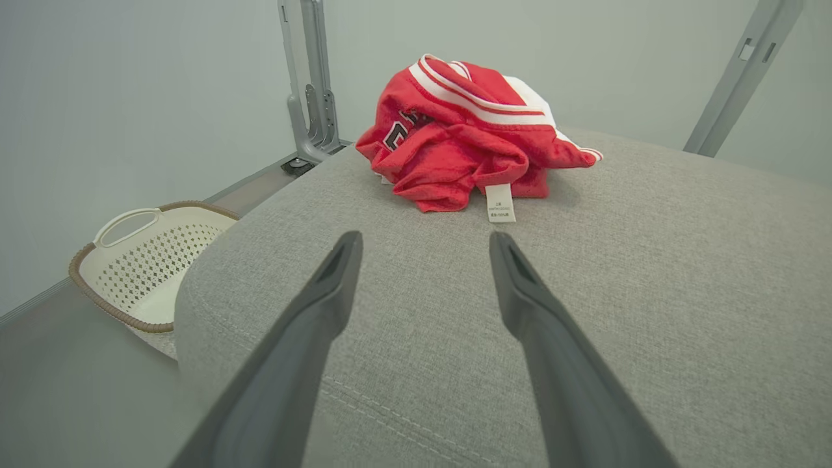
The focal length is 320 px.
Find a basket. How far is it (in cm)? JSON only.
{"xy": [152, 259], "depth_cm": 57.5}
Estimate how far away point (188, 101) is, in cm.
64.4
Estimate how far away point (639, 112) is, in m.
0.688
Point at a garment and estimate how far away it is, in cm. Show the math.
Pixel: (465, 136)
Edges: (394, 76), (523, 197)
Apparent span = √((523 − 394)² + (197 − 76)²) = 177 px
Real span ≈ 16.2 cm
Distance from the camera = focal length × real span ÷ apparent span = 320 × 16.2 ÷ 177 = 29.3 cm
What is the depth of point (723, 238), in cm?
25.8
